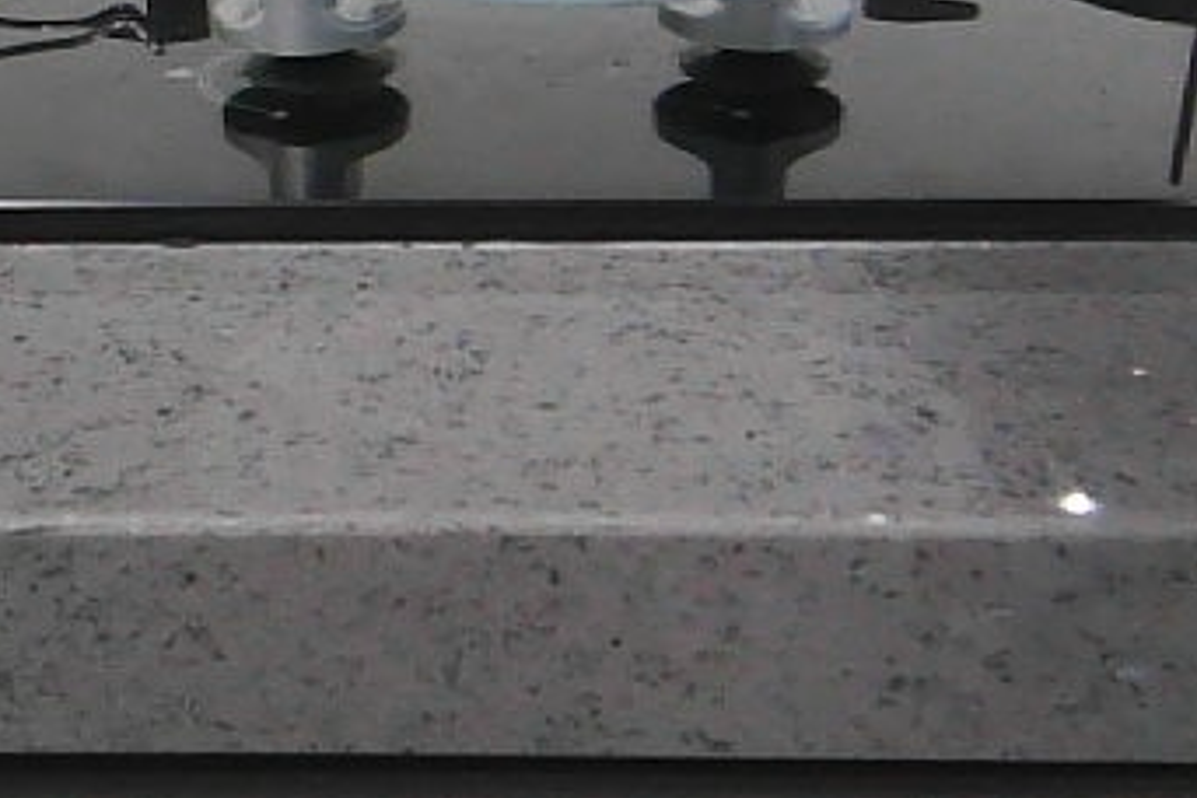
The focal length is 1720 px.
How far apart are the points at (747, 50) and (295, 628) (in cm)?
16.4
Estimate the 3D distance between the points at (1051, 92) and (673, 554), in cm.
31.3
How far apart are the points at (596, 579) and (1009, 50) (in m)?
0.65
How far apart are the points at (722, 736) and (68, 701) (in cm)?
9.3
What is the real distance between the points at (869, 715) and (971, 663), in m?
0.02
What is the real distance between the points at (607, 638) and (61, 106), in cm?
66.4
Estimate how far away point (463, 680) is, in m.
0.24
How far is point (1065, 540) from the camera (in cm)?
23.2
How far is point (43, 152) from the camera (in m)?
0.86
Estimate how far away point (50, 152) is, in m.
0.86
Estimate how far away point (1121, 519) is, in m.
0.23
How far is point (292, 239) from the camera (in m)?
0.31
